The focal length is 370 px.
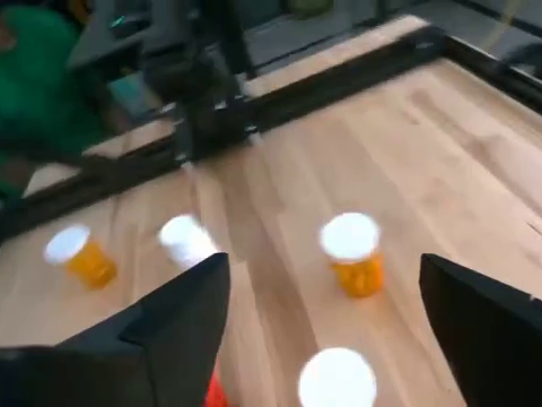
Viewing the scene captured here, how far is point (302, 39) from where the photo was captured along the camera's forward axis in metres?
2.88

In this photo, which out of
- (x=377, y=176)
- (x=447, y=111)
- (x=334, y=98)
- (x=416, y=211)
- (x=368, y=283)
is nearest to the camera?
(x=368, y=283)

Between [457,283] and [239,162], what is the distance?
0.45 meters

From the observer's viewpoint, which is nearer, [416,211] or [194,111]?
[416,211]

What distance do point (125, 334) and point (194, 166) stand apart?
0.50m

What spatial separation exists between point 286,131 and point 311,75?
0.13 m

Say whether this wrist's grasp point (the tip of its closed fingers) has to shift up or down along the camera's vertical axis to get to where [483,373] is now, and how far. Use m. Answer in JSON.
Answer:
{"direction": "down", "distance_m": 0.017}

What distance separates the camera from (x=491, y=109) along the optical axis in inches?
16.48

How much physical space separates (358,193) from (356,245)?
0.448 feet

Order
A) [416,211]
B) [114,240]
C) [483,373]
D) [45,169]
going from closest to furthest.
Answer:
[483,373], [416,211], [114,240], [45,169]

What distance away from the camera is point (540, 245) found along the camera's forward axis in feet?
0.94

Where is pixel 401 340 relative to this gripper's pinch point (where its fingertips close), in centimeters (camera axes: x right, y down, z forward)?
(8.3, 8.8, 16.9)

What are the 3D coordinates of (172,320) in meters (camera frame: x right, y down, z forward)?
(-0.018, 0.022, 0.069)

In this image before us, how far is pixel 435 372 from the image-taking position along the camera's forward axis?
0.832 ft

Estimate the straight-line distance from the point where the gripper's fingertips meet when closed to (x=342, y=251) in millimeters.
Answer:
171

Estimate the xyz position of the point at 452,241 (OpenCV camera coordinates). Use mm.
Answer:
(164, 34, 320)

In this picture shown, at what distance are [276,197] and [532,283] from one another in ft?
0.89

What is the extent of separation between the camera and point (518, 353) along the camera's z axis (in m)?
0.06

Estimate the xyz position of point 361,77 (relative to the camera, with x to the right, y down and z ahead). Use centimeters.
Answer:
(13.7, -19.0, 54.1)

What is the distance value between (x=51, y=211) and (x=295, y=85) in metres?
0.42

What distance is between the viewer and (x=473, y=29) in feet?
7.52

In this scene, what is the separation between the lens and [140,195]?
1.774 feet

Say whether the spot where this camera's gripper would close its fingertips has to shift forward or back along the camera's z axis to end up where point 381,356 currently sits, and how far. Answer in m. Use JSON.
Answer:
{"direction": "forward", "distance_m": 0.167}

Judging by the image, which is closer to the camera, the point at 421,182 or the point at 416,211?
the point at 416,211

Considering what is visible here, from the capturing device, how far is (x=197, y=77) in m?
0.46

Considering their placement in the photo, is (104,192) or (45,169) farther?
(45,169)

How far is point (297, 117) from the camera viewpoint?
0.55 meters
